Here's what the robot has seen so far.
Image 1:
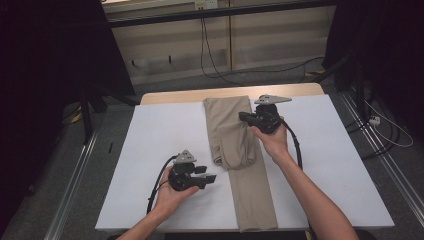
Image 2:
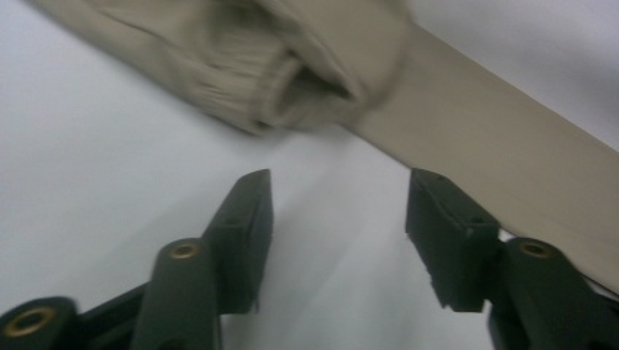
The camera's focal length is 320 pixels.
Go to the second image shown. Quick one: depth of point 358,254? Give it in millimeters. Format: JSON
{"value_mm": 120}
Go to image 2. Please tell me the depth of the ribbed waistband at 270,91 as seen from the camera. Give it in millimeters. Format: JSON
{"value_mm": 139}
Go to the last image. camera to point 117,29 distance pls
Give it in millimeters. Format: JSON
{"value_mm": 146}
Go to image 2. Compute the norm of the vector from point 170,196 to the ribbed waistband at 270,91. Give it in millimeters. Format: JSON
{"value_mm": 61}
